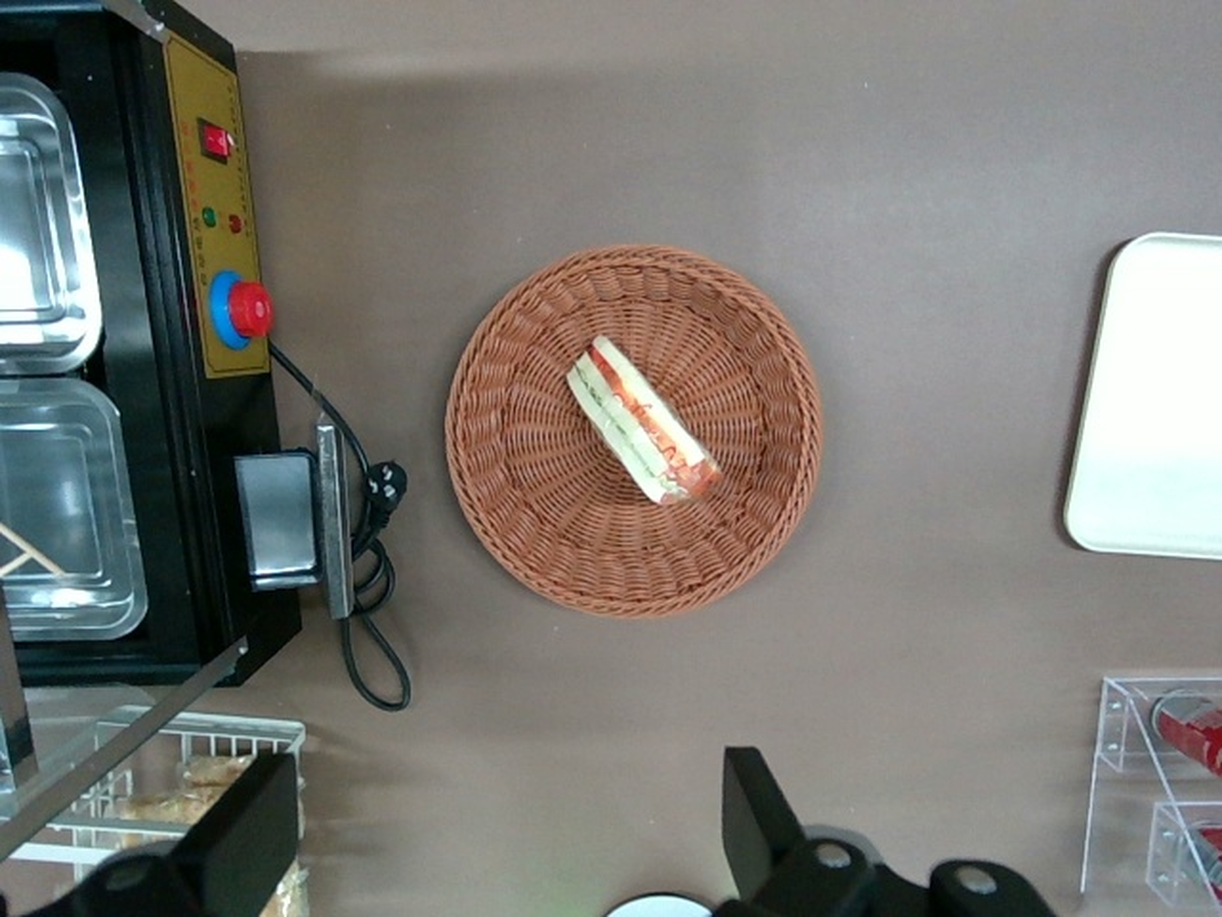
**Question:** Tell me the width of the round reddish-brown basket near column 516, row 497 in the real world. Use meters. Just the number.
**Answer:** 0.29

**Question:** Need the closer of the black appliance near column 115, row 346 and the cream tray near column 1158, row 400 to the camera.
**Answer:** black appliance

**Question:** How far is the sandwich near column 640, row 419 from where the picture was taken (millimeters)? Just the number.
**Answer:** 570

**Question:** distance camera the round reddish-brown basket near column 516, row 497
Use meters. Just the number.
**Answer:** 0.62

